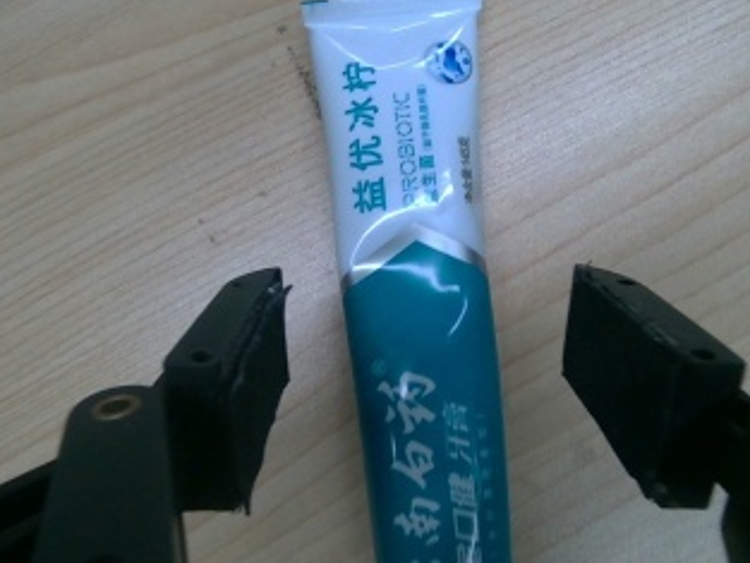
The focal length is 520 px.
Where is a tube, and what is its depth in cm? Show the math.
Position in the image: (394, 41)
Opposite edges: (341, 282), (485, 274)
Size in the image = √((485 - 341)² + (282 - 274)²) = 144 px
Real size ≈ 3.3 cm
Distance from the camera = focal length × real size / size in the image = 520 × 3.3 / 144 = 11.9 cm
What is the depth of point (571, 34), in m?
0.136
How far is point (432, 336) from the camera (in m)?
0.115
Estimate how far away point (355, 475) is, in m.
0.137
